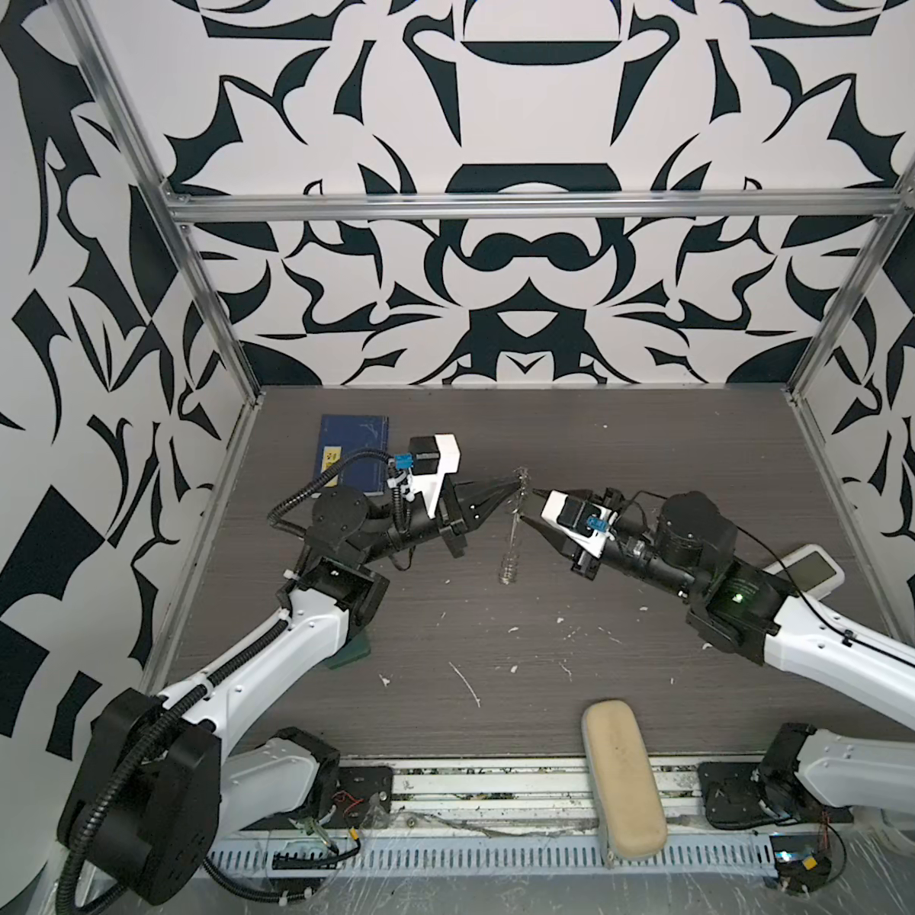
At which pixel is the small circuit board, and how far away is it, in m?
(801, 863), 0.717 m
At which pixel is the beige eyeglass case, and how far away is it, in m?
(630, 817), 0.710 m
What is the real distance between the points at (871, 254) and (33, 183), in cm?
125.3
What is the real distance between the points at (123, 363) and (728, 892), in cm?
107.8
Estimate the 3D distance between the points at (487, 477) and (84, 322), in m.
0.599
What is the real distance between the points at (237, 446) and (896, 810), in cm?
118.2
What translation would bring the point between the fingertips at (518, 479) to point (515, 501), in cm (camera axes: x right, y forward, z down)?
-0.3, 0.3, 2.6
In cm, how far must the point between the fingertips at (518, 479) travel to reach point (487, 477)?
3.7
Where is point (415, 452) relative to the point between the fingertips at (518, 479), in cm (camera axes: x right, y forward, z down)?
-10.3, -9.8, -3.2
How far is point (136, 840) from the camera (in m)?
0.406
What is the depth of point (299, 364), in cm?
122.2
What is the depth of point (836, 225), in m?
1.006
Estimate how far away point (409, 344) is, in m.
1.187
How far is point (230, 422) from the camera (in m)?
1.232
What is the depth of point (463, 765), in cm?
78.2
